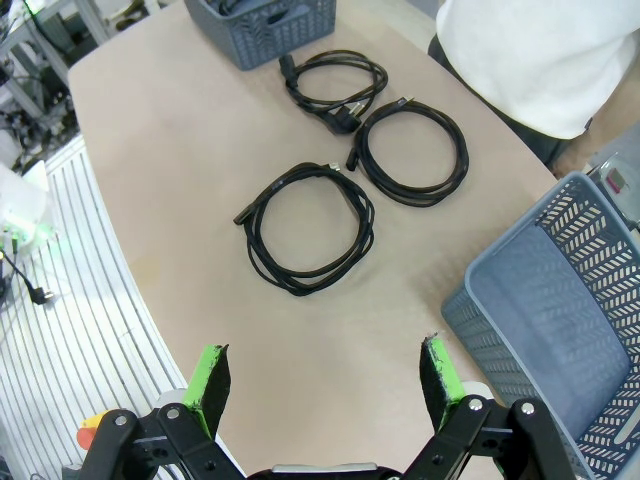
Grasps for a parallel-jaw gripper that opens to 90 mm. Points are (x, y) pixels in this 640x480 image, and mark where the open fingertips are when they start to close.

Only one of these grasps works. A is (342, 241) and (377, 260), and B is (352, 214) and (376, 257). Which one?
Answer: A

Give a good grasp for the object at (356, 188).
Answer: [[257, 271], [279, 253]]

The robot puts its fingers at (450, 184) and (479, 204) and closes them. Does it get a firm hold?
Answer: No

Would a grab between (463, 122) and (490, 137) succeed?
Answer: No

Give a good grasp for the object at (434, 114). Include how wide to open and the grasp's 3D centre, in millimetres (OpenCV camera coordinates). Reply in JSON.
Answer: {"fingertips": [[448, 161], [473, 170]], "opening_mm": 38, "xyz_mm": [200, -116, 481]}

